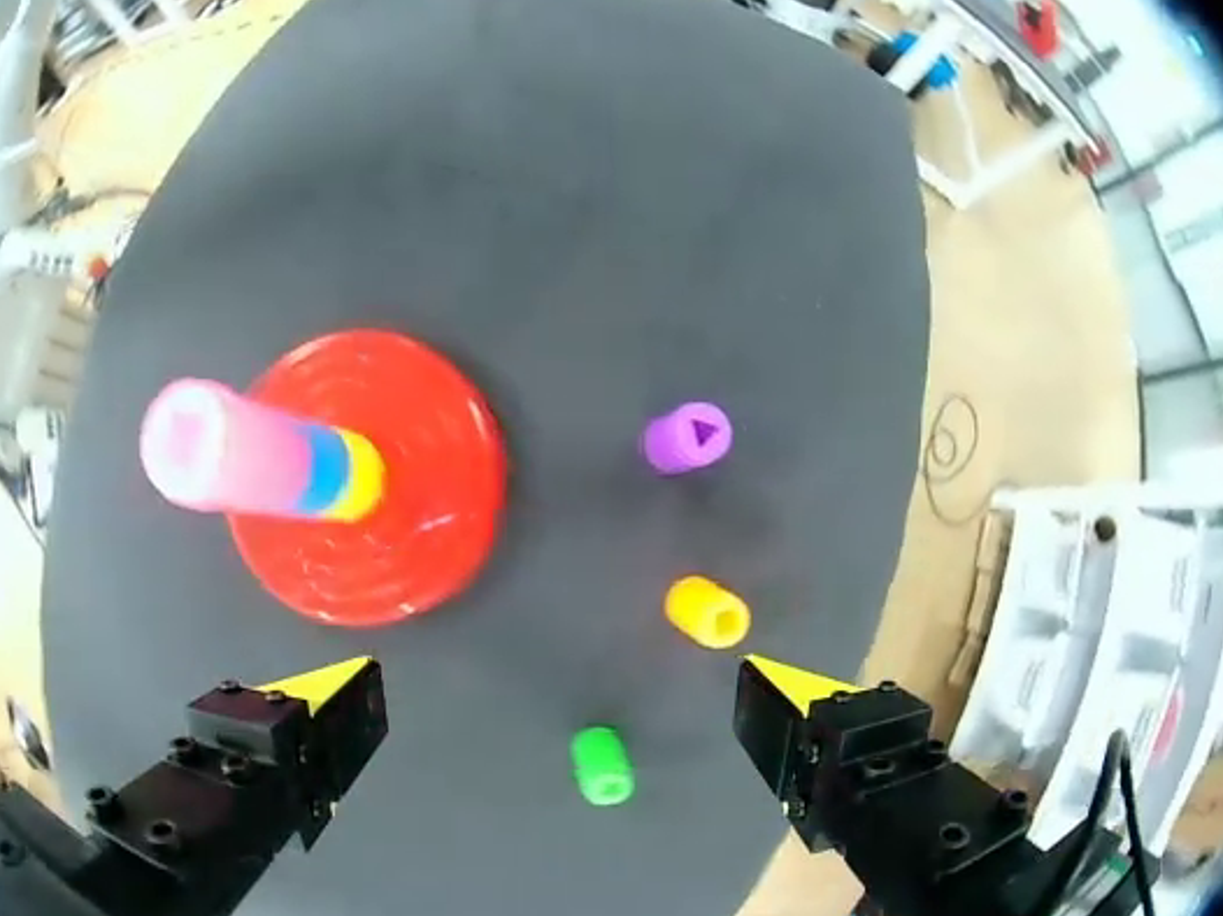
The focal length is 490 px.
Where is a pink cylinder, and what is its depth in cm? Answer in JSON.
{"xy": [219, 452], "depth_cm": 10.1}
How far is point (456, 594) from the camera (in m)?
0.276
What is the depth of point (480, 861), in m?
0.273
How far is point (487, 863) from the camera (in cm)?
27.3
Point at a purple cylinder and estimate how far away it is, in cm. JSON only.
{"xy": [689, 438], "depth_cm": 23.9}
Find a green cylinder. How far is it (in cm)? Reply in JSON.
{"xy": [601, 766], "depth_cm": 24.0}
